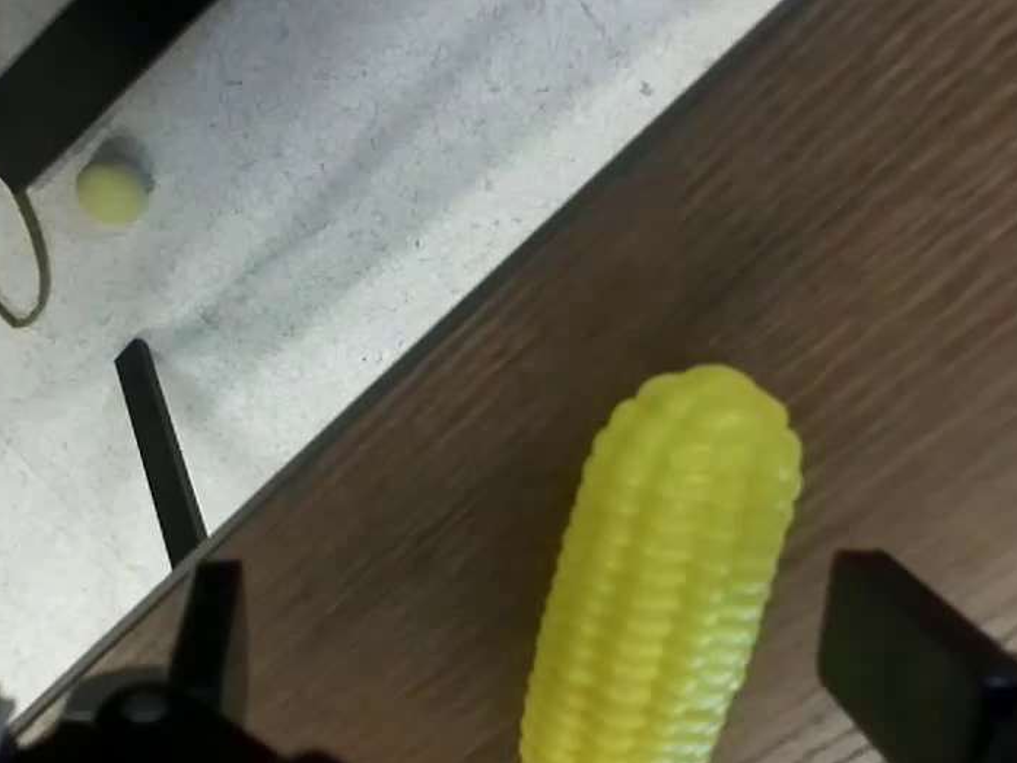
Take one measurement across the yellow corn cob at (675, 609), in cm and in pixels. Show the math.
True size ≈ 3.5 cm
Opposite edges: (555, 574), (755, 632)
Size in the image = √((755 - 555)² + (632 - 574)²) = 208 px
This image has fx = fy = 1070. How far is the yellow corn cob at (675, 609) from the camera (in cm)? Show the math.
Depth = focal length · true size / size in the image = 1070 · 3.5 / 208 = 18.0 cm
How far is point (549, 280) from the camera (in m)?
0.20
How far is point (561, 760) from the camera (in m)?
0.20
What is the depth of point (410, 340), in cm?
98.5
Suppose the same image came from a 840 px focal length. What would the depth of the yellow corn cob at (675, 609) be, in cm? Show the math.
Depth = focal length · true size / size in the image = 840 · 3.5 / 208 = 14.1 cm
